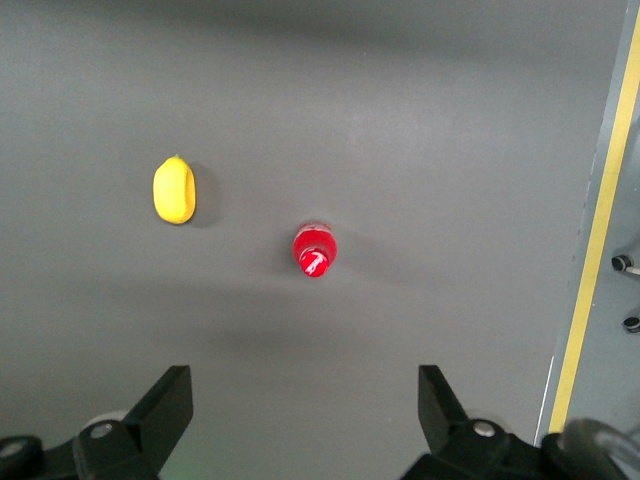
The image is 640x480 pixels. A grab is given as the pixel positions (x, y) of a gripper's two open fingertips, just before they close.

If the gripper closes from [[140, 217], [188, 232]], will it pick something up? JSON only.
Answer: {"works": false, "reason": "slips"}

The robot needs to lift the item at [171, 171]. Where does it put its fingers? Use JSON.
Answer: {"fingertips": [[149, 187], [205, 185]]}

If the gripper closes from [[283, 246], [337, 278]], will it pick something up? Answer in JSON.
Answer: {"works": true}

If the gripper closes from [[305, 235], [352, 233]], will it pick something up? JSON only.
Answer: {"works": false, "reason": "slips"}

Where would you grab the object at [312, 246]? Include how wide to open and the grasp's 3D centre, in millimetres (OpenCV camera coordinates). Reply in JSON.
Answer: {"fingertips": [[290, 253], [336, 250]], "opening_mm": 48, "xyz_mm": [-12, 12, 399]}

